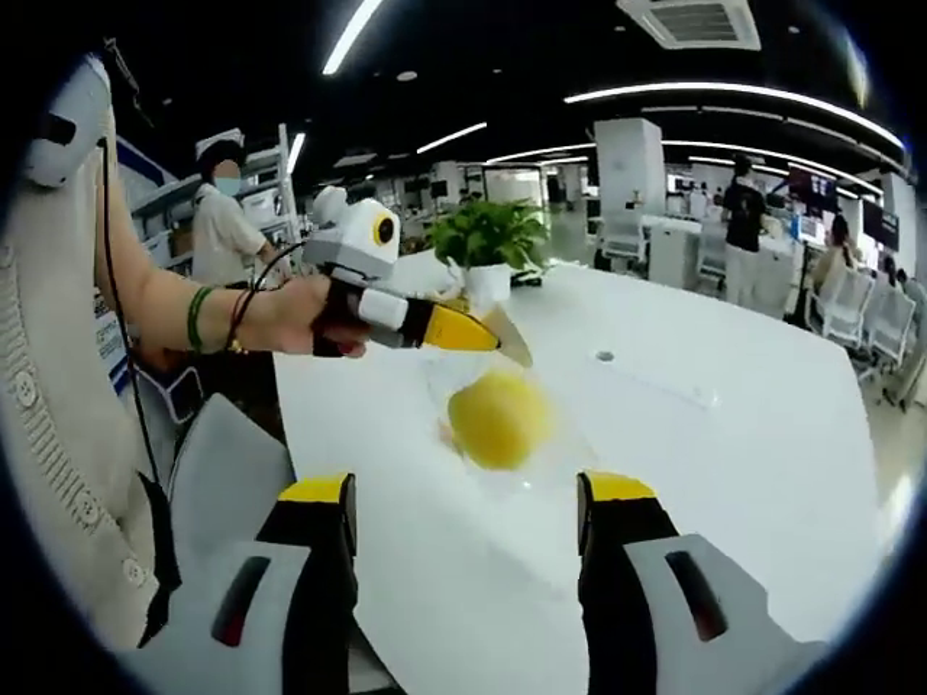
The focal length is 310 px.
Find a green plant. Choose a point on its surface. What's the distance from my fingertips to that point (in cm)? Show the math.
Where the fingertips would meet: pixel (490, 467), depth ≈ 12.8 cm
Green plant: pixel (487, 232), depth ≈ 82.0 cm
Forward = object depth - fingertip depth = 82.0 - 12.8 = 69.2 cm
Right of the fingertips ≈ 5.0 cm
Down from the fingertips ≈ -36.5 cm
Total distance = √(forward² + right² + down²) = √(69.2² + 5.0² + (-36.5)²) = 78.4 cm
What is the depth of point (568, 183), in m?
4.91
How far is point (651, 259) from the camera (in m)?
2.69
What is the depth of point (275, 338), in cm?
24.0
